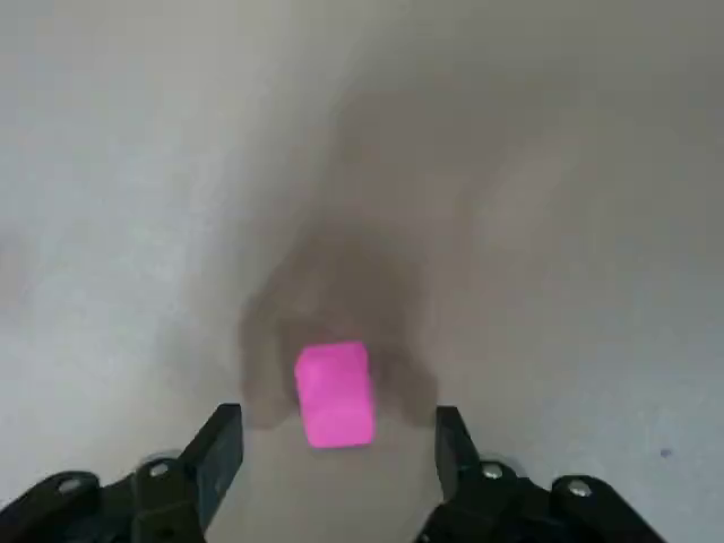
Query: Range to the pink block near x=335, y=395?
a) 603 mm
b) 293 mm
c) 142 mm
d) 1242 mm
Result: c
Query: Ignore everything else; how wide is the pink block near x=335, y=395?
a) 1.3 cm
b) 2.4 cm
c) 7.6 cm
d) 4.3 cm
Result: b
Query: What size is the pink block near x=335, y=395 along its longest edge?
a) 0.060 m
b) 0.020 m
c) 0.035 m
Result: c
